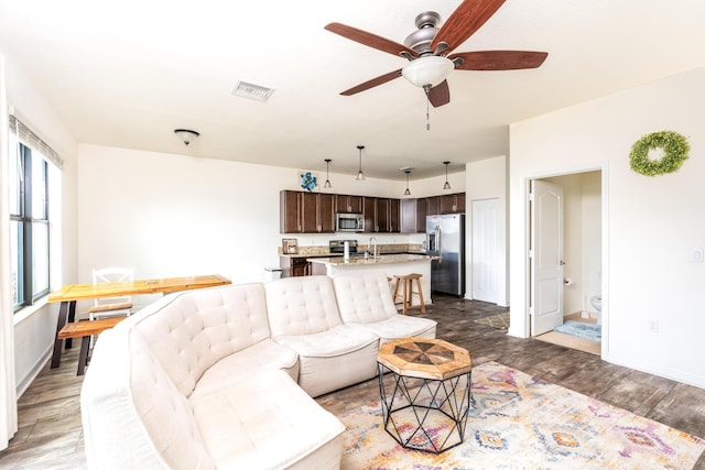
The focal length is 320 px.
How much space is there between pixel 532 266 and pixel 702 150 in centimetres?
184

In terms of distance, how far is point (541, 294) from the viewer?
411 cm

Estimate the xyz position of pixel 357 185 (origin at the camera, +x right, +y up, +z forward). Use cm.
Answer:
(12, 115, 742)

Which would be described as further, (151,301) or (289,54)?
(151,301)

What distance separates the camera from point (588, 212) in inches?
193

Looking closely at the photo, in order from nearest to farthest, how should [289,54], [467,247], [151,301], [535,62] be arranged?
[535,62], [289,54], [151,301], [467,247]

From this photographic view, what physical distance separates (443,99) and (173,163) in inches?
185

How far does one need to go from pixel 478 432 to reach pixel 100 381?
2.10m

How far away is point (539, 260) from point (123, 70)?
4757 mm

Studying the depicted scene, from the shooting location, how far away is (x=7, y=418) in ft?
6.43

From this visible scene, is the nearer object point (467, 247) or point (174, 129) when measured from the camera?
point (174, 129)

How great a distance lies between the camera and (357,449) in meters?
1.90

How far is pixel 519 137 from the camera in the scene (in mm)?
3941

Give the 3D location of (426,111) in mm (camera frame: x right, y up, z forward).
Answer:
(783, 1299, 3367)

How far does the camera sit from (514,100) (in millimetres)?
3268

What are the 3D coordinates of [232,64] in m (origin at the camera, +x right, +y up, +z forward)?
(-0.95, 1.36, 2.54)

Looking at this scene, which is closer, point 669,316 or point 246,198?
point 669,316

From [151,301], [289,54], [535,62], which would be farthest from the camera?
[151,301]

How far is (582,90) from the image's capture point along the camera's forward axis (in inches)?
120

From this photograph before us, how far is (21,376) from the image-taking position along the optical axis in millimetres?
2666

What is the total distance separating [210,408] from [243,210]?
186 inches

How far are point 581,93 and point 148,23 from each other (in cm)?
368

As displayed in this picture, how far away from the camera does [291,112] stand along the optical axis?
354cm
